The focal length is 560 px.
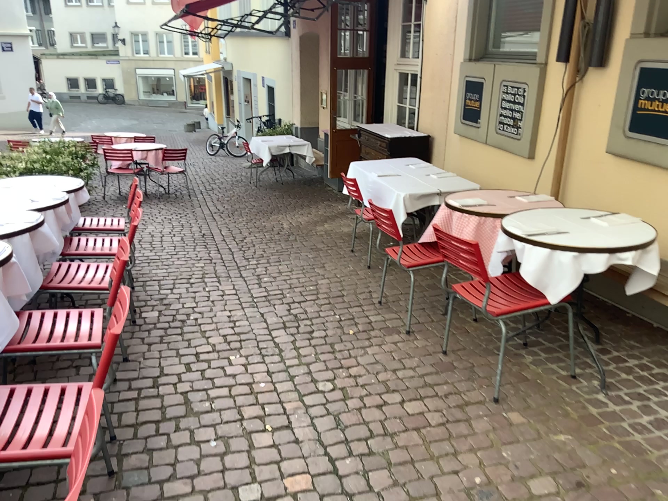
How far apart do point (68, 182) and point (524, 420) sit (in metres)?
3.52

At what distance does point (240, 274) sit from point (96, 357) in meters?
1.91

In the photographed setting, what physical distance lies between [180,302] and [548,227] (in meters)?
2.47

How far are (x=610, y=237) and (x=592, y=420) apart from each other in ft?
2.68

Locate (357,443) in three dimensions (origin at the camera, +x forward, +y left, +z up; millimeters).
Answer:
(2299, -120, -798)

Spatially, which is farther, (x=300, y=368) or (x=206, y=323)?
(x=206, y=323)

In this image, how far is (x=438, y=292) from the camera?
13.2 ft

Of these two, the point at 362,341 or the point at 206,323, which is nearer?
the point at 362,341

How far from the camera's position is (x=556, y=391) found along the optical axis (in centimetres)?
263

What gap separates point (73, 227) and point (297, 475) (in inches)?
108

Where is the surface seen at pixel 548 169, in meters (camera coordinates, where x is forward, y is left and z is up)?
(4.29, -1.70, 0.63)

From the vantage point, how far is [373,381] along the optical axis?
2.80 meters

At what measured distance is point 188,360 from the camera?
3.03 meters

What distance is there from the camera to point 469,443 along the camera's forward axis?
2.27m

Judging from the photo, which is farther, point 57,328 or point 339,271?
point 339,271

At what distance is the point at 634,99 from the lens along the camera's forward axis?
3.35 metres

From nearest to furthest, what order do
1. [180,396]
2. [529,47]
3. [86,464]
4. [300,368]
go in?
[86,464] → [180,396] → [300,368] → [529,47]

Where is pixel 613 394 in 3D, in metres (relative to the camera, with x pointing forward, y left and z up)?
(2.61, -1.34, -0.67)

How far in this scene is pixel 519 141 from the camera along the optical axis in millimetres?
4668

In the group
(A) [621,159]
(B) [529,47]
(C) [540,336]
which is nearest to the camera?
(C) [540,336]

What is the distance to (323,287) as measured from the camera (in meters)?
4.21

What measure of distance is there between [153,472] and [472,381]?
1.54 metres

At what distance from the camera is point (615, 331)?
3277mm
